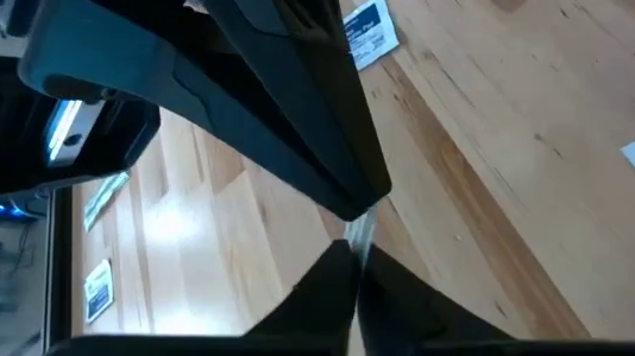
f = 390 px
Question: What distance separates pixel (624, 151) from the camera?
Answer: About 15.1 centimeters

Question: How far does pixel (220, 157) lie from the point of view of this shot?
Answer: About 32.7 centimeters

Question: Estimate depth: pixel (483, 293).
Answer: About 16.6 centimeters

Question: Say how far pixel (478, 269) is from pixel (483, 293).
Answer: About 1.1 centimeters

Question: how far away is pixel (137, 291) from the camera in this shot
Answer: About 34.4 centimeters

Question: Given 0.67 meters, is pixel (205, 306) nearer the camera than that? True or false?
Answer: True

